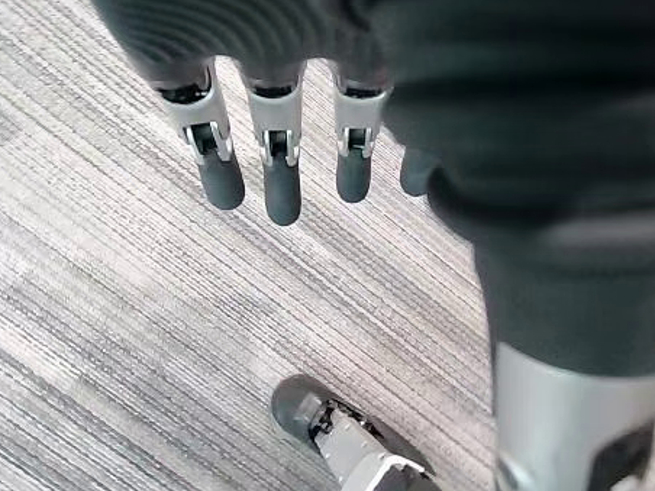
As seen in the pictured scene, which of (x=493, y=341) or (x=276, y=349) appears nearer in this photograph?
(x=493, y=341)

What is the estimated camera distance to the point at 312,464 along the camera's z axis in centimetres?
44.3

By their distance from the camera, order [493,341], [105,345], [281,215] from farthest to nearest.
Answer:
[105,345]
[281,215]
[493,341]

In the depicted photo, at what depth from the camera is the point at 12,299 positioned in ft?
1.39

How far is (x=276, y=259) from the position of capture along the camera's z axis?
0.48 m

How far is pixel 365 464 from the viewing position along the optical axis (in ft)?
0.92

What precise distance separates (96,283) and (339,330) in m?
0.26

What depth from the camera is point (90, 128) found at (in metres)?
0.47

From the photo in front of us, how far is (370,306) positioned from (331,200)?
0.13 meters

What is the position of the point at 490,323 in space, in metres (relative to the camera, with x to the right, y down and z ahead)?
(0.024, 0.012, 0.066)

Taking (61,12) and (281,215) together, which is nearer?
(281,215)

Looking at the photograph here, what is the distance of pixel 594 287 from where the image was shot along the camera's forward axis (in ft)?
0.17

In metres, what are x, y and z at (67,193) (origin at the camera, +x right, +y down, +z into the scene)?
(-0.273, -0.054, 0.456)

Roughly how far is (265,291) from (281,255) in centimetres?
4.5

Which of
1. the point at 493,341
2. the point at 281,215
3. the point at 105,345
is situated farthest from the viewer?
the point at 105,345

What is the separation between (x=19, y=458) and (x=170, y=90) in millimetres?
445

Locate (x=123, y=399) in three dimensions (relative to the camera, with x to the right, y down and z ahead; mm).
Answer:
(-204, 154, 423)

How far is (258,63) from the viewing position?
83 millimetres

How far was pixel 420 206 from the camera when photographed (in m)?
0.53

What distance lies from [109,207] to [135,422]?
0.735 ft

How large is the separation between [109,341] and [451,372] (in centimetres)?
37.0

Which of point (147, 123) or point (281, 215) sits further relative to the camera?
point (147, 123)

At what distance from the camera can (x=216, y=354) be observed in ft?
1.47
